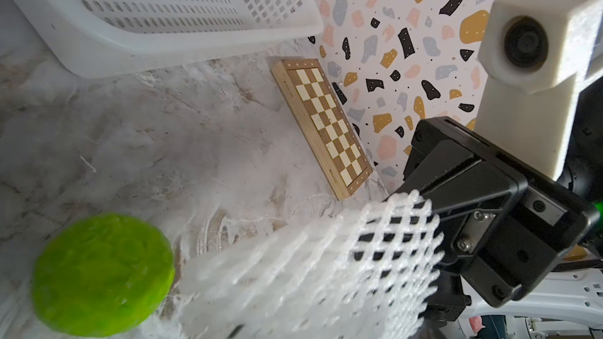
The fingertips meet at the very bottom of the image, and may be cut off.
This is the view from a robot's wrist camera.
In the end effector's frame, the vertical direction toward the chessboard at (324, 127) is down.
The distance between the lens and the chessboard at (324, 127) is 18.4 inches.
